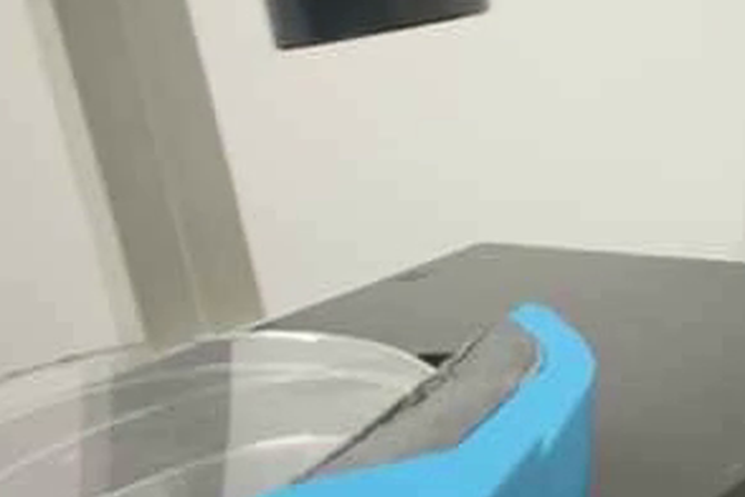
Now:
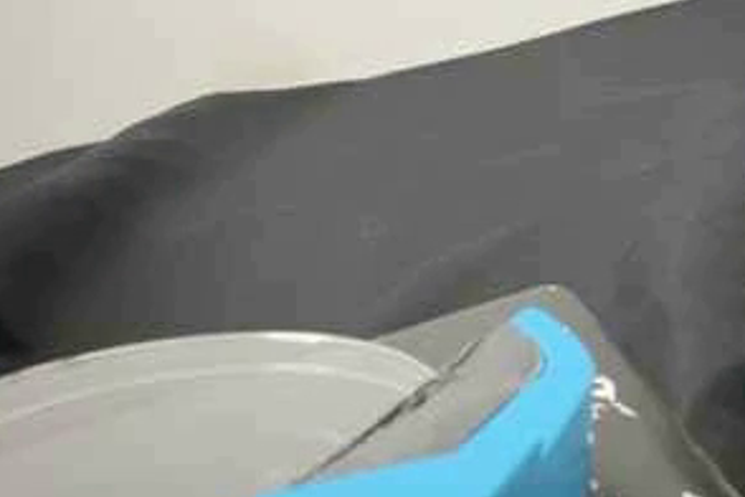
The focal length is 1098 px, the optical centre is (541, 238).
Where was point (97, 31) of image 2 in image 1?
out of view
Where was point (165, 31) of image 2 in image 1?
out of view
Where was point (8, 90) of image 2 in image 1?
out of view
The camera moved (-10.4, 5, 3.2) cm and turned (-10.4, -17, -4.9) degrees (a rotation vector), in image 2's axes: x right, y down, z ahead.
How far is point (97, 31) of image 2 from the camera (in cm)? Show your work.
Match in image 1: out of view, so can't triangulate
Estimated depth: about 86.4 cm
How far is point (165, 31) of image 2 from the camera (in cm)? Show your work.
Match in image 1: out of view, so can't triangulate
Estimated depth: about 85.9 cm
